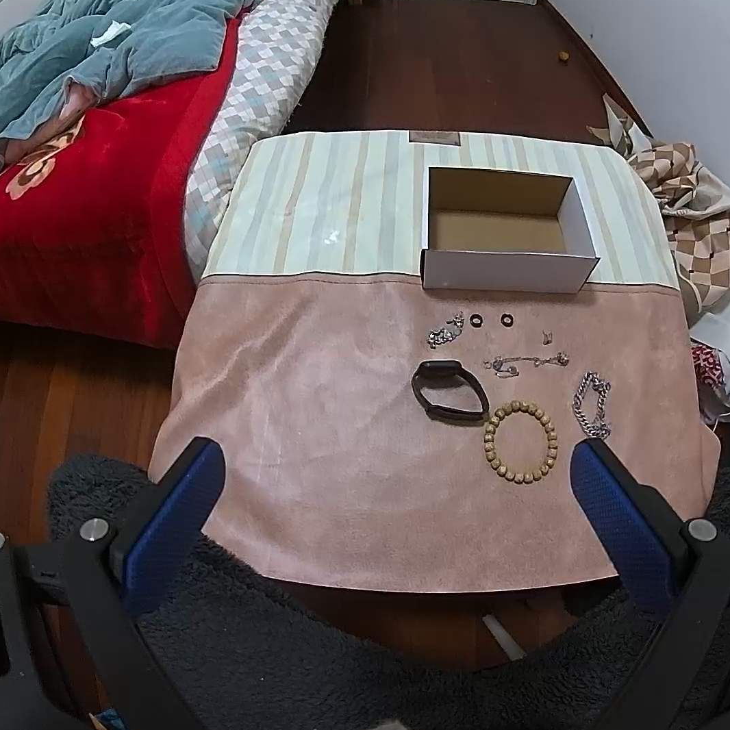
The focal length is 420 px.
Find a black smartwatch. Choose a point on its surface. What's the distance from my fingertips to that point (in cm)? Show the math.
Where the fingertips would meet: at (395, 427), depth ≈ 13.1 cm
Black smartwatch: at (435, 373), depth ≈ 37.8 cm
Ahead = object depth − fingertip depth = 37.8 − 13.1 = 24.7 cm
Right of the fingertips ≈ 3.6 cm
Down from the fingertips ≈ 1.6 cm
Straight-line distance = √(ahead² + right² + down²) = √(24.7² + 3.6² + 1.6²) = 25.0 cm
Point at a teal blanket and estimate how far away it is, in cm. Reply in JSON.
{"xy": [177, 5], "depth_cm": 61.8}
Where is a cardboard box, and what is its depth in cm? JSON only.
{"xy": [496, 231], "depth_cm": 47.9}
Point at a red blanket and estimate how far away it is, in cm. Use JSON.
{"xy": [74, 240], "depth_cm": 49.2}
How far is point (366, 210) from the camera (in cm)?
49.9
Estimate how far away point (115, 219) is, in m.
0.477
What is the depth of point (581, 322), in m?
0.421
